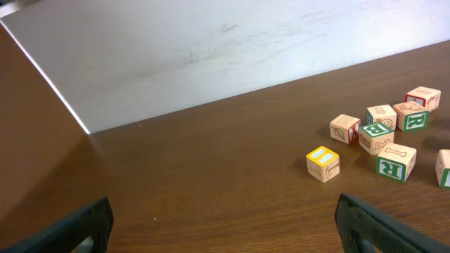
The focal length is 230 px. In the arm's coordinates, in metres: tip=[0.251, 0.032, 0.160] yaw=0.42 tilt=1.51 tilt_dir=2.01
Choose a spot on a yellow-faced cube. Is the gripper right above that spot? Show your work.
Yellow-faced cube: at (322, 158)
Going straight down, the gripper lands: below the image
Offset right in the image ≈ 0.090 m
Offset up in the image ≈ 0.170 m
Image right, in the arm's axes = (cos(yaw), sin(yaw)) = (cos(0.42), sin(0.42)) = (0.913, 0.408)
Image up, in the arm's axes = (-sin(yaw), cos(yaw)) = (-0.408, 0.913)
Move = offset right × image right + offset up × image up = 0.090 × (0.913, 0.408) + 0.170 × (-0.408, 0.913) = (0.013, 0.192) m
Goal = tip + move = (0.251, 0.032) + (0.013, 0.192) = (0.264, 0.224) m
Distance to move = √(0.013² + 0.192²) = 0.192 m
Lined up (within 0.02 m)? 0.192 ≥ 0.02, so no
